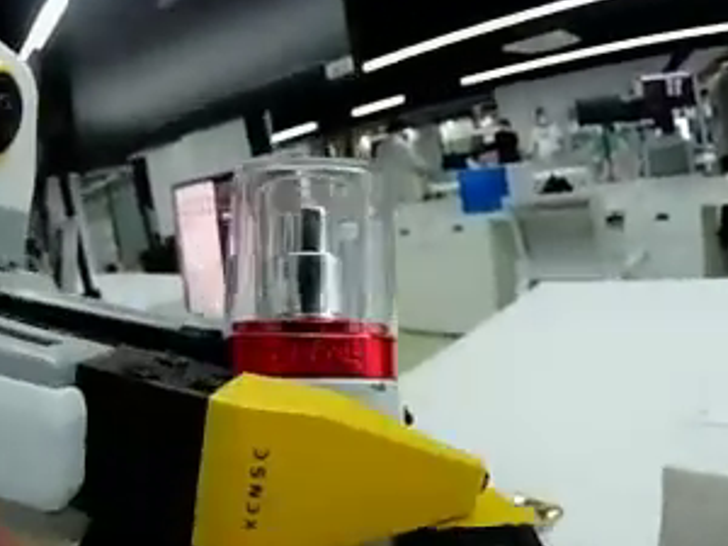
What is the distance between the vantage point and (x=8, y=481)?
6.2 cm

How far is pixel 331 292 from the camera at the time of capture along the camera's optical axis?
0.347ft

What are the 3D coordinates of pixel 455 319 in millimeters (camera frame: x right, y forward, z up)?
(538, 2997, -272)

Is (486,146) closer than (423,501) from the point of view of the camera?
No

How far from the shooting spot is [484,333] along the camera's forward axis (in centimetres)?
98.9

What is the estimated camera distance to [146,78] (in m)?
0.632

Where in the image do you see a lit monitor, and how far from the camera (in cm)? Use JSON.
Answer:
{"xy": [200, 239], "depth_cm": 77.3}

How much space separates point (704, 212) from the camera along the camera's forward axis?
6.655 feet

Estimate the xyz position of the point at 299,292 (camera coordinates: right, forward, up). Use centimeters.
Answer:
(-1.3, 10.5, -0.4)

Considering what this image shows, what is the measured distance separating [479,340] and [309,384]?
89.9 cm

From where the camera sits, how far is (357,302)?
0.108 m

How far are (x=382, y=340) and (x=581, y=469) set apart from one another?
1.611ft

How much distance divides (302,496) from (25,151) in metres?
0.124

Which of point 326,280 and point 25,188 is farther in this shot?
point 25,188

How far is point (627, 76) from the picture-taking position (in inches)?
203.46

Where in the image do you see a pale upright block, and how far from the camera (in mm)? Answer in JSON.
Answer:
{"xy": [707, 544], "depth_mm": 174}

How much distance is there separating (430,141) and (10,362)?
5.582 m

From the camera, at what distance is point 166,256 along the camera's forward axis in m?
4.628
